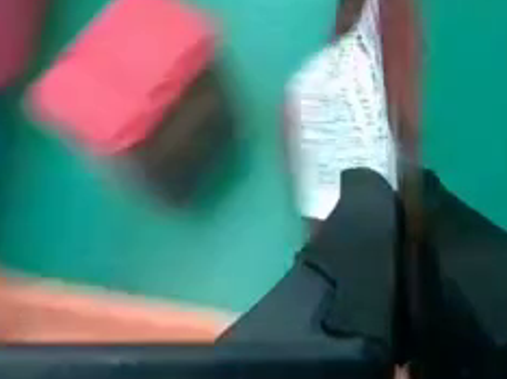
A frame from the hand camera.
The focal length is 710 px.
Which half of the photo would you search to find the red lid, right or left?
left

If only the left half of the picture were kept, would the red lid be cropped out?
no

